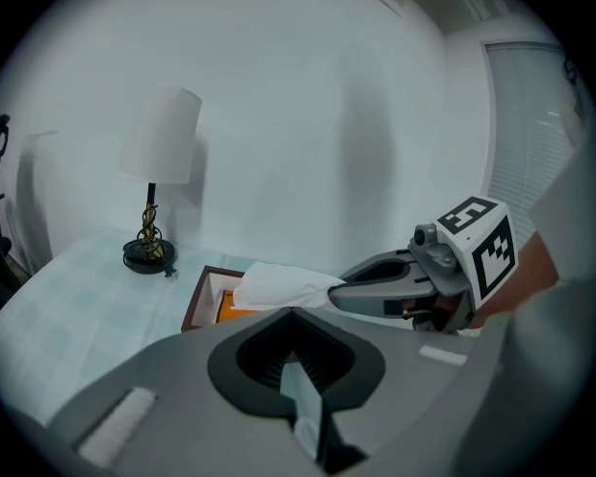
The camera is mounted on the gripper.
Input: Tell me how far into the scene the spot at (x=275, y=117) sits, measured from the camera. In cm, please. Round it. Just the number.
Output: 32
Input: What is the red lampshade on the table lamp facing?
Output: The lampshade isn't red; it is white.
Input: Compare the depth of the box at (x=201, y=295) and the spot at (x=334, y=237). Which is farther?
Output: spot at (x=334, y=237)
Input: Which one is deeper in the image, the spot at (x=326, y=184) or the spot at (x=275, y=142)?
Output: spot at (x=326, y=184)
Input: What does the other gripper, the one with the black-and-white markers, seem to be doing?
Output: handling a white cloth at a box
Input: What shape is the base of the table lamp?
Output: The lamp's base is round, like a flat disc.
